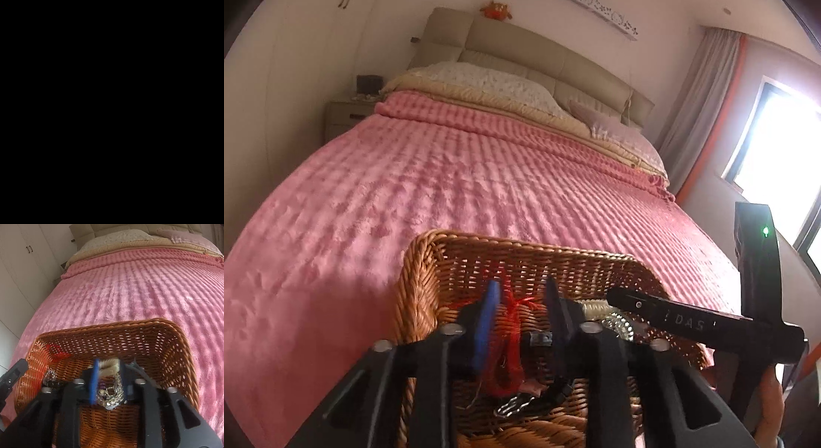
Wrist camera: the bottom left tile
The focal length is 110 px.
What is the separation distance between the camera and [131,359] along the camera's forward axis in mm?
173

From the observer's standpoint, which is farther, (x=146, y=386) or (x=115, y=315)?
(x=115, y=315)

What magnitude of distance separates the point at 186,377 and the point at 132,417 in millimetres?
92

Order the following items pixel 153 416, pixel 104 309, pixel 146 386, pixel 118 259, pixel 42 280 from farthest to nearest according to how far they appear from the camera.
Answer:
pixel 42 280
pixel 118 259
pixel 104 309
pixel 146 386
pixel 153 416

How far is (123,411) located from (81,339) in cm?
13.3

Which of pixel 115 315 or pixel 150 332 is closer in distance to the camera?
pixel 150 332

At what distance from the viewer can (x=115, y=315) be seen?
257mm

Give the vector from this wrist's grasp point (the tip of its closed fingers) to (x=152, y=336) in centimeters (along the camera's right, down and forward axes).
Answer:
(6.1, -3.5, 1.8)

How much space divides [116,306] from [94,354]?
0.493ft

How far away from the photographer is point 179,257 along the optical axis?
46.1 cm

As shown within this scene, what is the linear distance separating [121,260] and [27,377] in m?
0.745

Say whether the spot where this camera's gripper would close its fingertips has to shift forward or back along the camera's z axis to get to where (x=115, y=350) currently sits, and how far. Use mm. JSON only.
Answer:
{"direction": "forward", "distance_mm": 45}

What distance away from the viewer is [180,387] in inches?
3.69

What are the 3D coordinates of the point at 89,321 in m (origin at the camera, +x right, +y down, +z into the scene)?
(-0.059, -0.037, 0.268)

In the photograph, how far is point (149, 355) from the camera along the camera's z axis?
0.167 m

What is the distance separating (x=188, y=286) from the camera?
0.867 ft

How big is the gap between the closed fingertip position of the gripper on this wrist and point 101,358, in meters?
0.062

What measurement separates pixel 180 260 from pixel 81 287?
2.137 feet

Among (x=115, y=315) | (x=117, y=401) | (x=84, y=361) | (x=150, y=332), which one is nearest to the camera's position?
(x=117, y=401)

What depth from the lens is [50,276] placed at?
1.207m

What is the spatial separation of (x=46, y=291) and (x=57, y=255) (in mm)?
720

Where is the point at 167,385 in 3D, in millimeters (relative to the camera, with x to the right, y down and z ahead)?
(77, 69, 121)

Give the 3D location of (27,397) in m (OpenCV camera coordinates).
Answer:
(-0.168, 0.123, 0.135)

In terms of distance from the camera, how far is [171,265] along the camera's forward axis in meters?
0.402

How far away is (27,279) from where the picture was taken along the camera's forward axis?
82.7cm

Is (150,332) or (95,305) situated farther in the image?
(95,305)

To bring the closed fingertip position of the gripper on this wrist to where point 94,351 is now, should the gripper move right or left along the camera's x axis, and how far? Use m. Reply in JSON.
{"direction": "left", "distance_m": 0.029}
